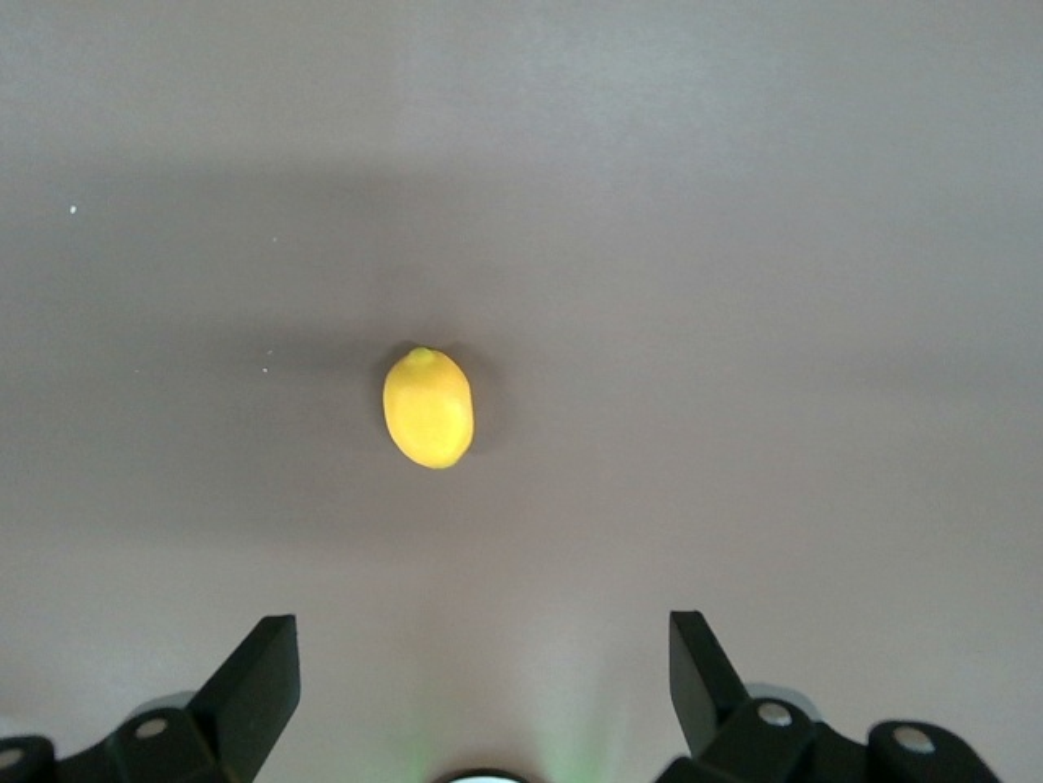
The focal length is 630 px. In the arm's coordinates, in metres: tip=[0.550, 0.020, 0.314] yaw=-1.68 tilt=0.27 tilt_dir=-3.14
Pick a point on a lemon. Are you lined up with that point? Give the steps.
Lemon: at (429, 410)
Spot straight below the gripper: (492, 314)
Gap right in the picture ~ -0.045 m
Gap up in the picture ~ -0.052 m
Picture right, in the arm's axes = (cos(yaw), sin(yaw)) = (cos(-1.68), sin(-1.68)) = (-0.109, -0.994)
Picture up, in the arm's axes = (-sin(yaw), cos(yaw)) = (0.994, -0.109)
Move = gap right * picture right + gap up * picture up = -0.045 * (-0.109, -0.994) + (-0.052) * (0.994, -0.109) = (-0.047, 0.050) m
Goal = tip + move = (0.550, 0.020) + (-0.047, 0.050) = (0.503, 0.070) m
Distance to move = sqrt((-0.047)**2 + 0.050**2) = 0.069 m
Lined up (within 0.02 m)? 0.069 >= 0.02, so no
